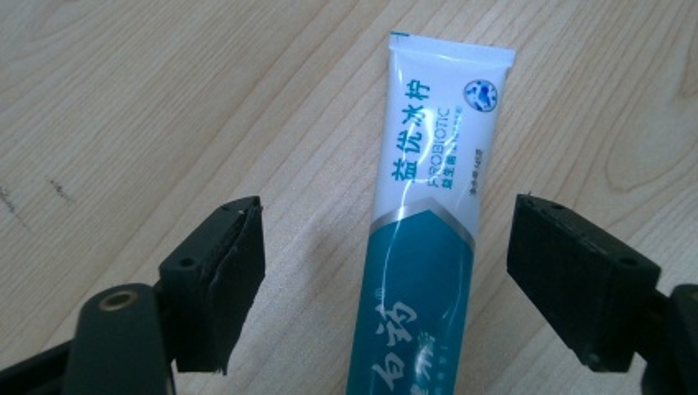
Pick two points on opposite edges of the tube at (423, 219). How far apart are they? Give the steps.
Physical size ≈ 3.4 cm
Opposite edges: (373, 213), (476, 226)
Size in pixels = √((476 − 373)² + (226 − 213)²) = 104 px
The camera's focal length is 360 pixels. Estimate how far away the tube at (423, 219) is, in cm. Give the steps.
Depth = focal length × physical size ÷ size in pixels = 360 × 3.4 ÷ 104 = 11.8 cm
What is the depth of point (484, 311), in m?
0.13
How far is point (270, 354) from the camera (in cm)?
13.4
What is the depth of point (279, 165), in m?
0.14
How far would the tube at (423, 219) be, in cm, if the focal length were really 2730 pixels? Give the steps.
Depth = focal length × physical size ÷ size in pixels = 2730 × 3.4 ÷ 104 = 89.2 cm
